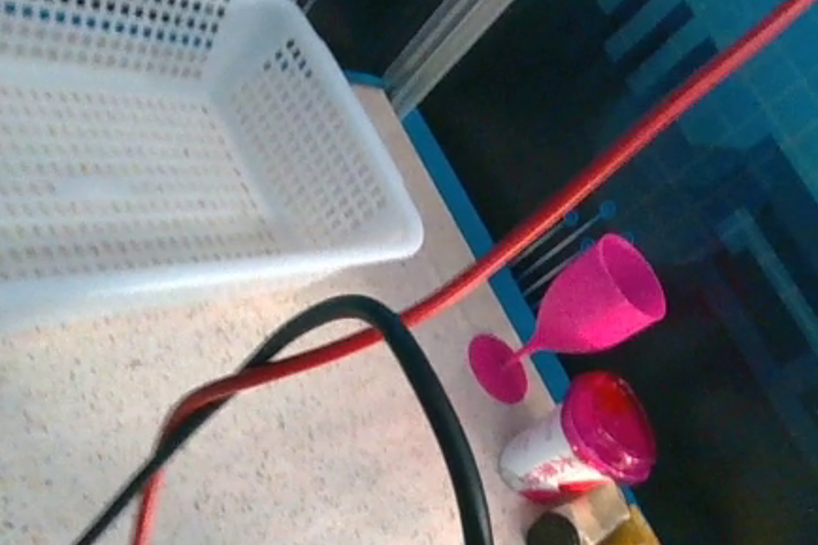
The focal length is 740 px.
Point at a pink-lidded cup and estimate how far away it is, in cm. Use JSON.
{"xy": [594, 442], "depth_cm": 55.7}
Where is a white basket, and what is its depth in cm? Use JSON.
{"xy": [117, 125], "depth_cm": 52.8}
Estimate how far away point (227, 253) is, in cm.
53.7
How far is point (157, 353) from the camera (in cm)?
46.5
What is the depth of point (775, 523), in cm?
67.5
